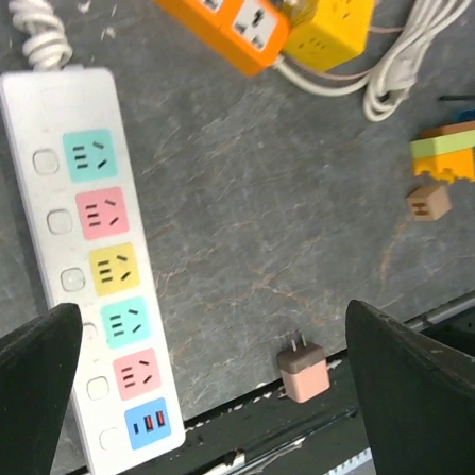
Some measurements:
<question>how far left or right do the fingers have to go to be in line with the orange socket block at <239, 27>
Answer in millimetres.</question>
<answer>Right 22 mm.</answer>
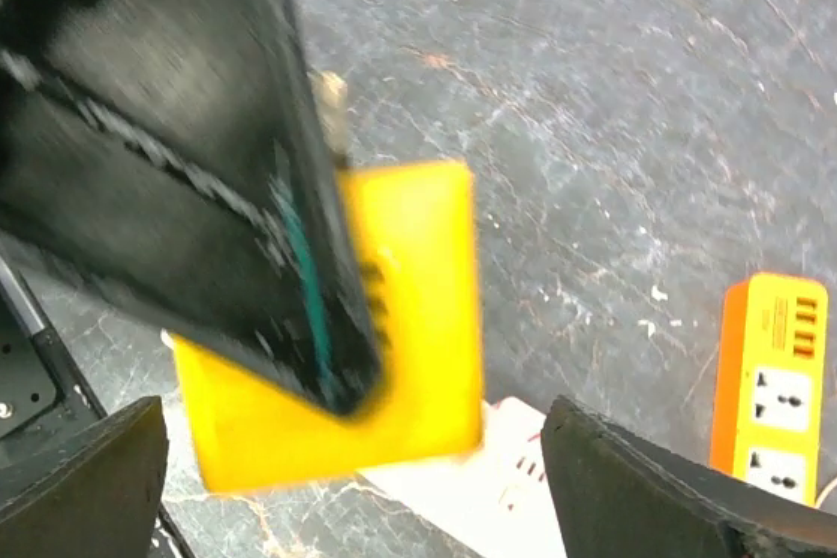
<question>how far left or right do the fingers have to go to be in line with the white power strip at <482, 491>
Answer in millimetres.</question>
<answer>Right 63 mm.</answer>
